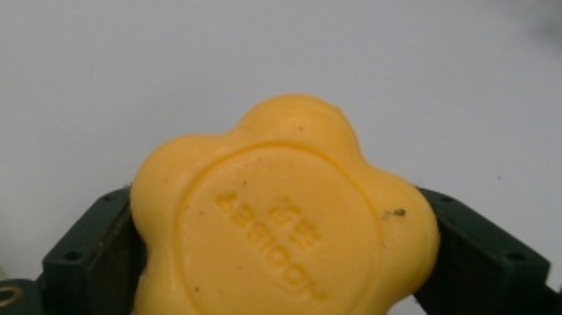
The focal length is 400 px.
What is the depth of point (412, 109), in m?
0.21
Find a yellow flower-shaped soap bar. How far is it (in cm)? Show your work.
Position in the image: (290, 234)
Edge pixels: (133, 208), (423, 281)
Apparent size = √((423 − 133)² + (281 − 208)²) = 299 px
Actual size ≈ 5.8 cm
Depth = focal length × actual size ÷ apparent size = 400 × 5.8 ÷ 299 = 7.8 cm
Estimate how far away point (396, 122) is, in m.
0.20
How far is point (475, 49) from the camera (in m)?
0.23
